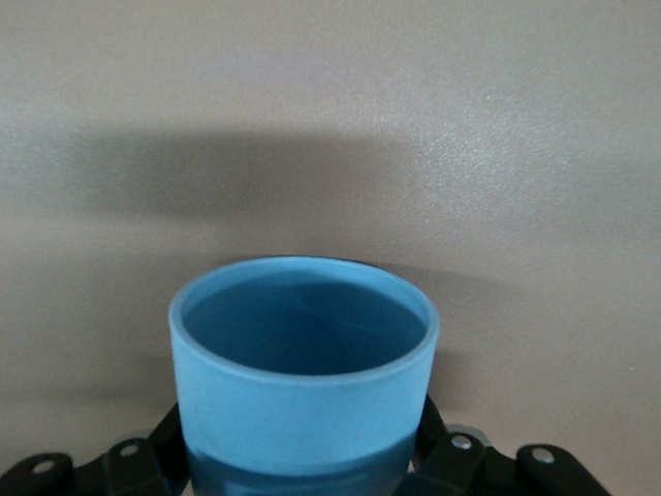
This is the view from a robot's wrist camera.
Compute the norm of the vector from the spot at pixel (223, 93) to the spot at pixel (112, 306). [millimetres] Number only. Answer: 97
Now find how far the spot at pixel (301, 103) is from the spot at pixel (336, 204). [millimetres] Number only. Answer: 37
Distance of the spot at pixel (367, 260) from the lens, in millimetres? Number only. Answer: 152
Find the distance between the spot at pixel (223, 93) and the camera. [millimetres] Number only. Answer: 142
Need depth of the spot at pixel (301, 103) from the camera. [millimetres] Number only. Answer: 140
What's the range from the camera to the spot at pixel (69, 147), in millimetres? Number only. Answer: 150
